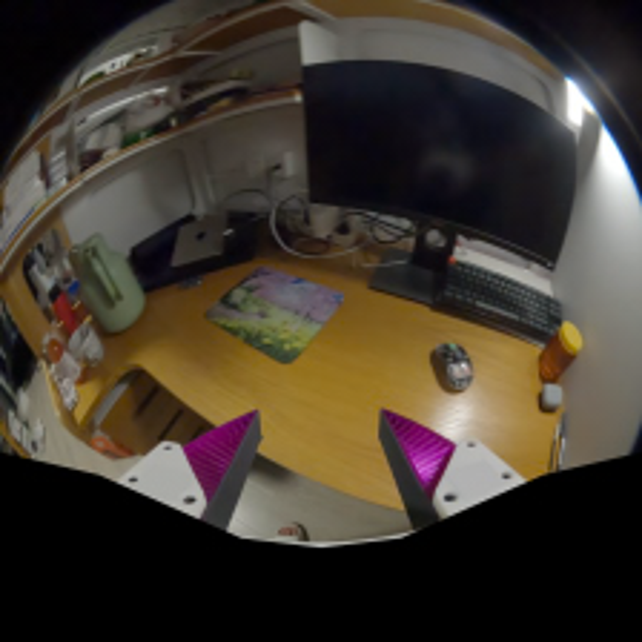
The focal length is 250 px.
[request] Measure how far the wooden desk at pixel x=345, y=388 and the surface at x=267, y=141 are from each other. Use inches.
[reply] approx. 31.2 inches
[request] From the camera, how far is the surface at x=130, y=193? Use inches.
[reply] approx. 24.2 inches
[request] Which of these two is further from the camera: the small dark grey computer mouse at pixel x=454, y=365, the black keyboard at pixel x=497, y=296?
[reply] the black keyboard
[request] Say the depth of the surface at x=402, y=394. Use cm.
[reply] approx. 39.9 centimeters
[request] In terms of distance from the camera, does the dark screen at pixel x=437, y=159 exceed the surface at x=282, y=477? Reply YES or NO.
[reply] NO
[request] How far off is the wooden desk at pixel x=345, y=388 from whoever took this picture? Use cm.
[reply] approx. 41.6 centimeters
